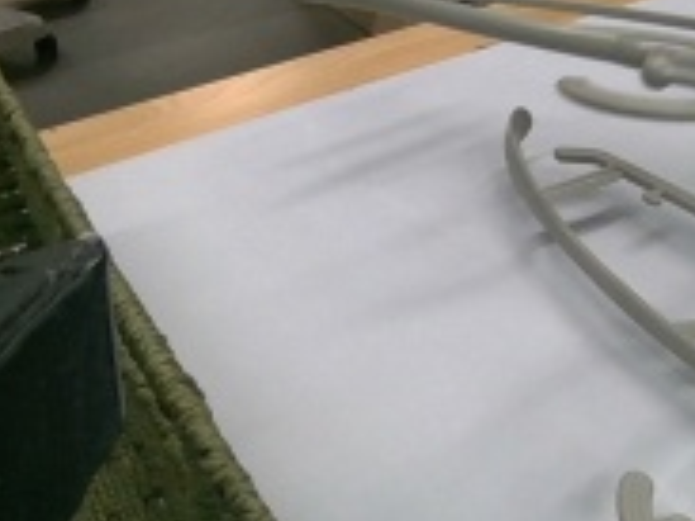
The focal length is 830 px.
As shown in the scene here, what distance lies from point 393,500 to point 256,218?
18.3cm

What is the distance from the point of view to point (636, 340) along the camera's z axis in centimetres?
36.2

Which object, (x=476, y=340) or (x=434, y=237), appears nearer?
(x=476, y=340)

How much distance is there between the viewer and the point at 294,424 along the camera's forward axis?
1.092 ft

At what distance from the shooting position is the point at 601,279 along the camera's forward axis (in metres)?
0.36

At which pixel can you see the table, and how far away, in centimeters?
(351,298), 38.7 centimeters

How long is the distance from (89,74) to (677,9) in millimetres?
1471

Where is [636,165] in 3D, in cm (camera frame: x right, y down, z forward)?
(15.2, -5.0, 42.4)

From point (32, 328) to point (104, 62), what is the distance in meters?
1.92

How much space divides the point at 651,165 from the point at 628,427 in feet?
0.64

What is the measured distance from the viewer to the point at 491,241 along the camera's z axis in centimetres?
41.7

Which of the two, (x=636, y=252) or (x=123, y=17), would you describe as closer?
(x=636, y=252)

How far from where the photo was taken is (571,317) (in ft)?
1.23

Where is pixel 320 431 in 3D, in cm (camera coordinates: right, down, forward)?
(-1.0, 6.7, 32.9)

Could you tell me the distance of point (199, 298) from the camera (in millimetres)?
390

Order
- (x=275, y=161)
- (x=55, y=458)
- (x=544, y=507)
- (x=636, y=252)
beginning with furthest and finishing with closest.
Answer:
(x=275, y=161) → (x=636, y=252) → (x=544, y=507) → (x=55, y=458)

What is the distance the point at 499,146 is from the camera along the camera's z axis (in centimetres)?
48.5

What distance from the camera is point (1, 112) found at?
0.993ft
